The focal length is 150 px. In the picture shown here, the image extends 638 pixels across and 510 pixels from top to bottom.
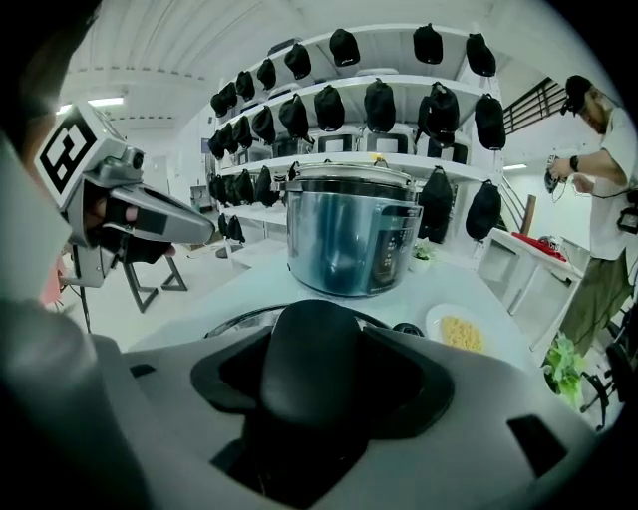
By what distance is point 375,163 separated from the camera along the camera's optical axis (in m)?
0.607

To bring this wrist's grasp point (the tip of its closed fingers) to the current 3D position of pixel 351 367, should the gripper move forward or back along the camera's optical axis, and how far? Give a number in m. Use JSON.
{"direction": "back", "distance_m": 0.027}

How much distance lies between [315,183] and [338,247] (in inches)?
3.58

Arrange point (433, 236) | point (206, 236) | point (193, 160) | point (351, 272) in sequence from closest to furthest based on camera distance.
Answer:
1. point (206, 236)
2. point (351, 272)
3. point (433, 236)
4. point (193, 160)

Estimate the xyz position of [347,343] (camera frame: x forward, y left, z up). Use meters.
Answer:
(0.095, -0.021, -0.062)

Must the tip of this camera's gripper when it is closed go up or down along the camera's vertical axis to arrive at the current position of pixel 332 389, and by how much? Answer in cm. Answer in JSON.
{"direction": "down", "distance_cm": 2.0}

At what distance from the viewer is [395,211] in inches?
6.86

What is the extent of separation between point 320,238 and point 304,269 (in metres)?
0.069

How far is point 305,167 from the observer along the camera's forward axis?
8.04 inches

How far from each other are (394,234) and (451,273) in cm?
34.1

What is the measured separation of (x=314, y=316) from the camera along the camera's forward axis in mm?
109

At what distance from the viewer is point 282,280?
0.311 metres

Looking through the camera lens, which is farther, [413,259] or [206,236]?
[413,259]

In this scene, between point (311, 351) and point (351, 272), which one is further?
point (351, 272)

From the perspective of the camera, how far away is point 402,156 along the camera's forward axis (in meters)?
0.552

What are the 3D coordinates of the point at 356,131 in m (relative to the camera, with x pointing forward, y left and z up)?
(0.761, -0.237, 0.750)

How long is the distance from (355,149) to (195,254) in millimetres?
2325

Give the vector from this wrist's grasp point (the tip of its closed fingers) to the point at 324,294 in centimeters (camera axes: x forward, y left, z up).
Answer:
(16.7, -2.0, -2.1)

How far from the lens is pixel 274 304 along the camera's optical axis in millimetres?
246

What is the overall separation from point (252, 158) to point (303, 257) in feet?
4.216

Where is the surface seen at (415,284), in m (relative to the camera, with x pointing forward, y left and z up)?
(0.313, -0.227, -0.070)

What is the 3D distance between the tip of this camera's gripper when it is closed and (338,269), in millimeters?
123

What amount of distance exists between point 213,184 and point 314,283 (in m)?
1.419

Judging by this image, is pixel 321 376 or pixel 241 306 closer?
pixel 321 376

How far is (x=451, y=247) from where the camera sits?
2.322ft

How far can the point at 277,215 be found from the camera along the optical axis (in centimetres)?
101.9

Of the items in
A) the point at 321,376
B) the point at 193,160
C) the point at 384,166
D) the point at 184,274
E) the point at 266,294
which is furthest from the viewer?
the point at 193,160
